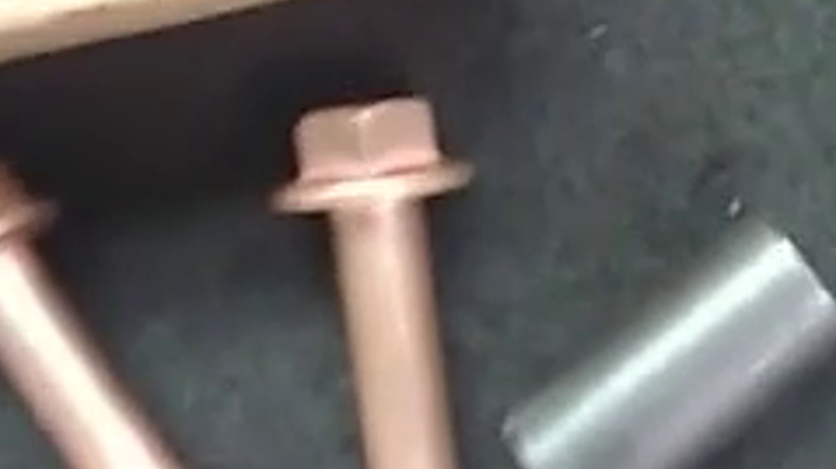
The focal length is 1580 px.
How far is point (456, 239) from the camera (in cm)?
17.8
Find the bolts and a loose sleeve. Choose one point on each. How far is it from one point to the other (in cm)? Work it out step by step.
Bolts: pixel (82, 400), depth ≈ 17.4 cm
Loose sleeve: pixel (676, 379), depth ≈ 16.3 cm
Offset across the image ≈ 6.3 cm
Depth offset = 17.4 - 16.3 = 1.1 cm
Distance = √(offset across the image² + depth offset²) = √(6.3² + 1.1²) = 6.4 cm
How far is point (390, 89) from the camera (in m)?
0.18
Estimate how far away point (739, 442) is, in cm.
17.6
